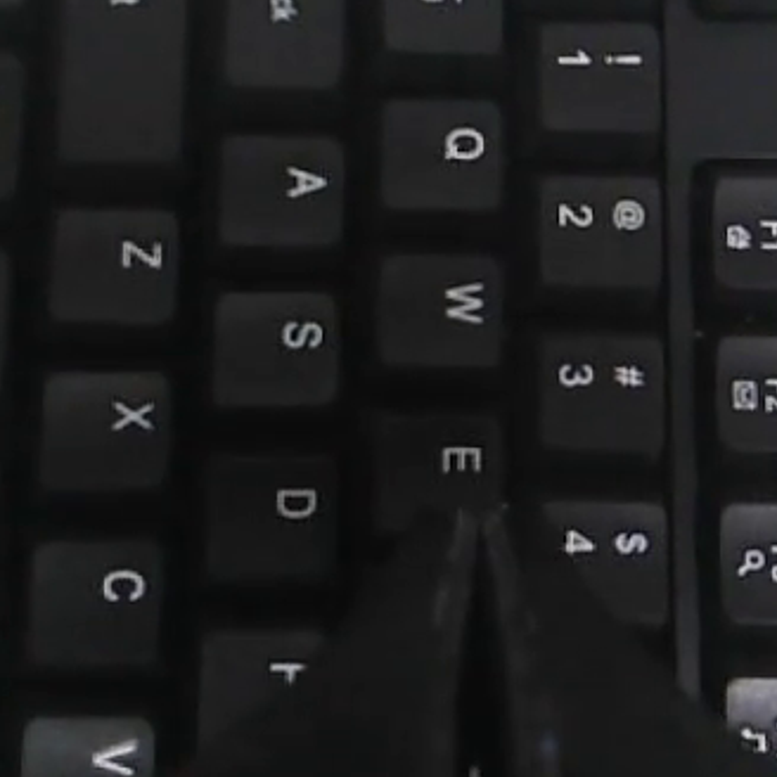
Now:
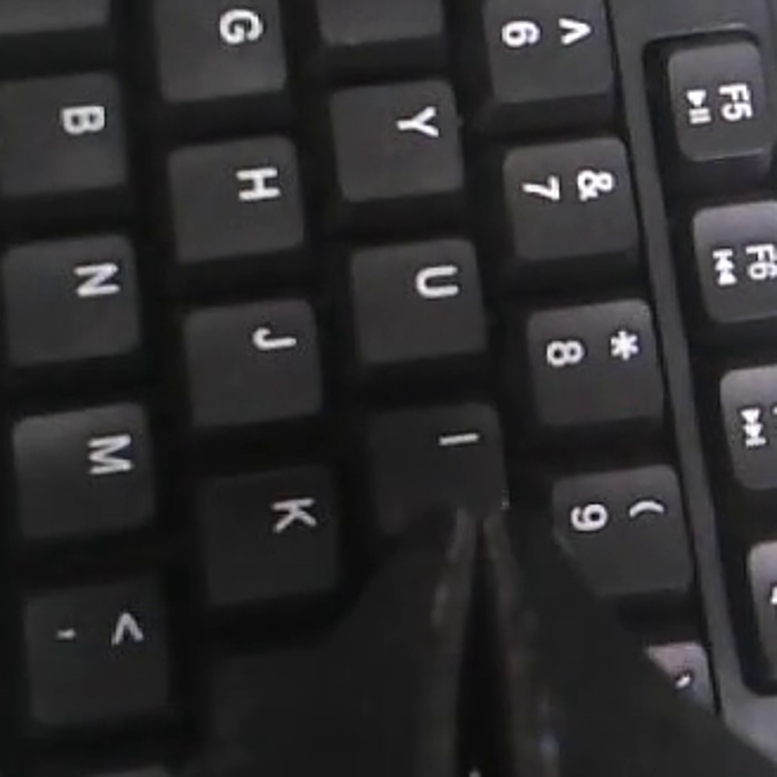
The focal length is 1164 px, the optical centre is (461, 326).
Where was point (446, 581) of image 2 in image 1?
on the gripper
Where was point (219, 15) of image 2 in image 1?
out of view
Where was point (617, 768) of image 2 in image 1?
on the gripper
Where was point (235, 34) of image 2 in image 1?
out of view
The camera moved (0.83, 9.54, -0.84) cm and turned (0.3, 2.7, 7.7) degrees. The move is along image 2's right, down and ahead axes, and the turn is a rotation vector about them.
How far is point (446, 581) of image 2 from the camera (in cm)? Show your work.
Same point in image 1: it moves with the camera, so can't triangulate
Estimated depth ≈ 9.8 cm
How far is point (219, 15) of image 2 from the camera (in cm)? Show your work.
Same point in image 1: out of view, so can't triangulate
Estimated depth ≈ 13.5 cm
